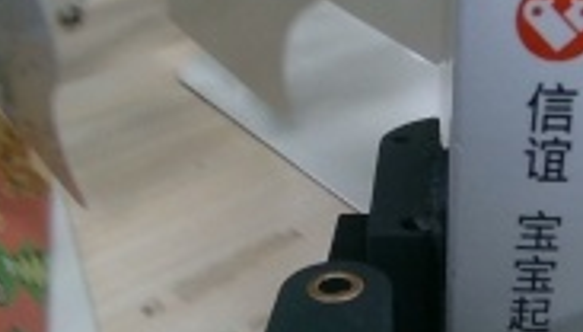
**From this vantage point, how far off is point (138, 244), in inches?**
Point (138, 244) lies at roughly 9.9 inches from the camera.

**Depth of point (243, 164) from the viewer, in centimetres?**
Point (243, 164) appears at a camera distance of 27.3 centimetres.

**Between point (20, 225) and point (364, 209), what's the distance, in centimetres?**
Point (364, 209) lies at a distance from point (20, 225) of about 11.0 centimetres.

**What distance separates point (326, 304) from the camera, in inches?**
Measured from the camera, point (326, 304) is 2.8 inches away.

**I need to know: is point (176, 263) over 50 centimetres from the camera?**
no

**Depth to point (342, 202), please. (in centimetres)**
From the lens, point (342, 202) is about 25.9 centimetres away.

